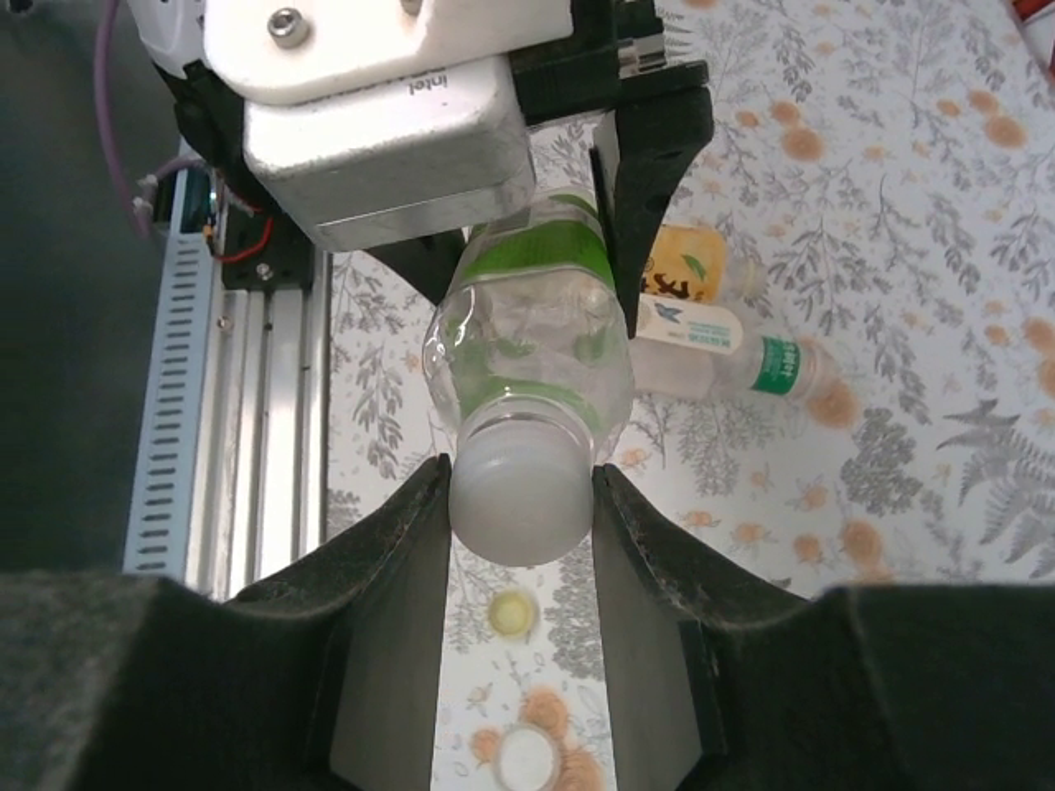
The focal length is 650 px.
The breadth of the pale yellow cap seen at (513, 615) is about 3.2 centimeters.
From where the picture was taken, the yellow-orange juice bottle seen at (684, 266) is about 47.4 centimeters away.
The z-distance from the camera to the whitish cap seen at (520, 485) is 13.7 centimeters.
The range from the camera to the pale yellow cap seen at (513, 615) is 42.7 centimeters.
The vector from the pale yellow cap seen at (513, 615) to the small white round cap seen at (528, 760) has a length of 8.5 centimeters.
